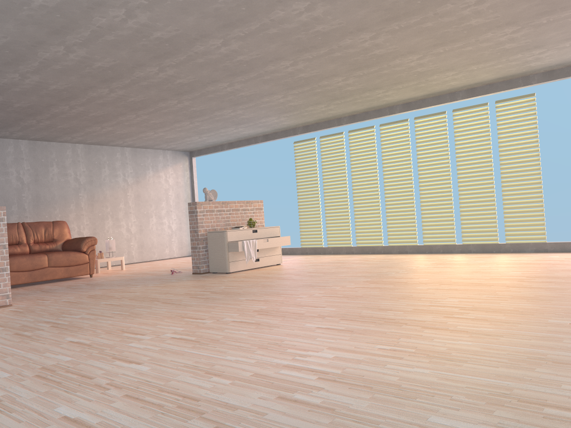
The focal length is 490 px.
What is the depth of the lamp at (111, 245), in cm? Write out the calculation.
Edges: (110, 237), (111, 256)
Physical span ≈ 35.9 cm
Apparent span = √((111 - 110)² + (256 - 237)²) = 19 px
Distance = focal length · physical span / apparent span = 490 · 35.9 / 19 = 925.8 cm
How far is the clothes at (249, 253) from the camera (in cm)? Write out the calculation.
Edges: (250, 239), (253, 261)
Physical span ≈ 31.8 cm
Apparent span = √((253 - 250)² + (261 - 239)²) = 22 px
Distance = focal length · physical span / apparent span = 490 · 31.8 / 22 = 708.3 cm
